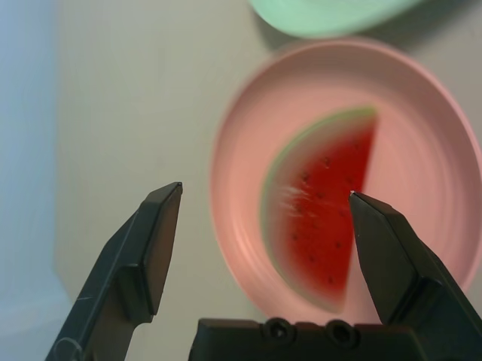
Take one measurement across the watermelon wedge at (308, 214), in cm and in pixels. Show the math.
True size ~ 12.9 cm
Endpoints: (295, 290), (326, 118)
Size in pixels = sqrt((326 - 295)**2 + (290 - 118)**2) = 175 px
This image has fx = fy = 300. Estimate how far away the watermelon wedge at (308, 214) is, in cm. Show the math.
Depth = focal length * true size / size in pixels = 300 * 12.9 / 175 = 22.1 cm
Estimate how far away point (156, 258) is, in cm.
9.3
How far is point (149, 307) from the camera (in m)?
0.090
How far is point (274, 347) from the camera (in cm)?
5.7
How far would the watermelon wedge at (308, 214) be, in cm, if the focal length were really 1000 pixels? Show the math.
Depth = focal length * true size / size in pixels = 1000 * 12.9 / 175 = 73.7 cm
